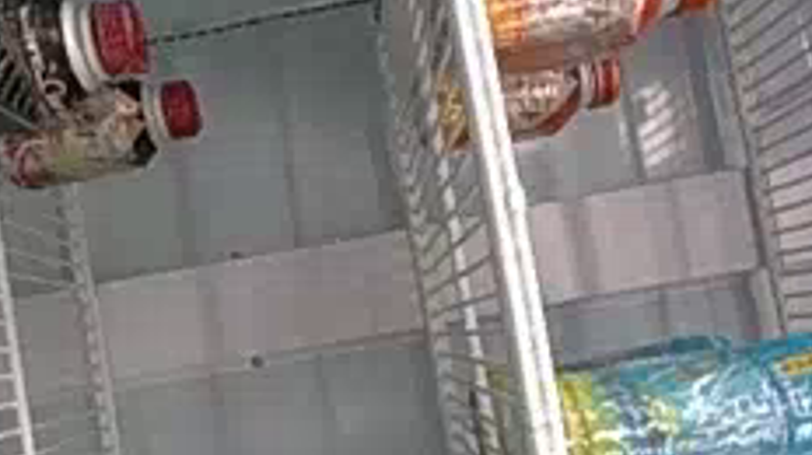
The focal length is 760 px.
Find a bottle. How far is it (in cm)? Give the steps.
Pixel: (110, 138)
Opposite edges: (5, 167), (198, 103)
Size in the image = √((198 − 5)² + (167 − 103)²) = 203 px
Physical size ≈ 13.1 cm
Distance from the camera = focal length × physical size / size in the image = 760 × 13.1 / 203 = 49.0 cm
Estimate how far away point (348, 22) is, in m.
0.639
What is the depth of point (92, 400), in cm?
64.1
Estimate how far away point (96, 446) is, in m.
0.640
